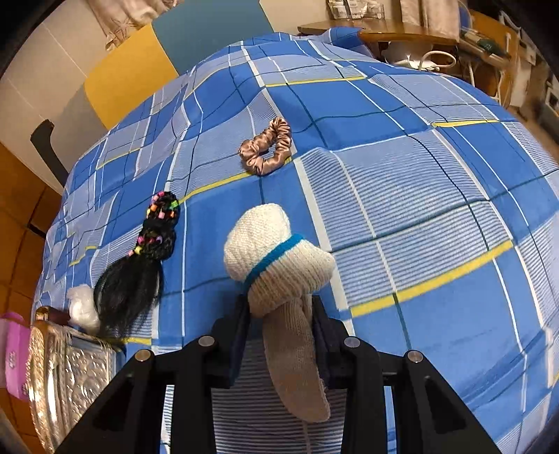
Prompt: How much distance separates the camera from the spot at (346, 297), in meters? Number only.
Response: 0.139

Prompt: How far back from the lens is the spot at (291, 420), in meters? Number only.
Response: 0.108

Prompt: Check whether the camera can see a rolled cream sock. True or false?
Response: true

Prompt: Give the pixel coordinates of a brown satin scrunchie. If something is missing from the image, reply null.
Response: (267, 146)

